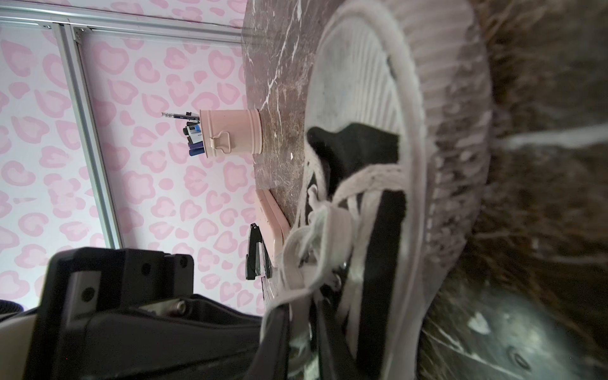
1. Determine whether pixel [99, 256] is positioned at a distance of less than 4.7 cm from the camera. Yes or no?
no
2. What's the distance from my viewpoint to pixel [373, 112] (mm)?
69 mm
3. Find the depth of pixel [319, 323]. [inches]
3.1 in
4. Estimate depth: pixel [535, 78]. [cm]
6.0 cm
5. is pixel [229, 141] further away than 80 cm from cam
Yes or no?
no
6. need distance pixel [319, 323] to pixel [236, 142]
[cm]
40.6 cm
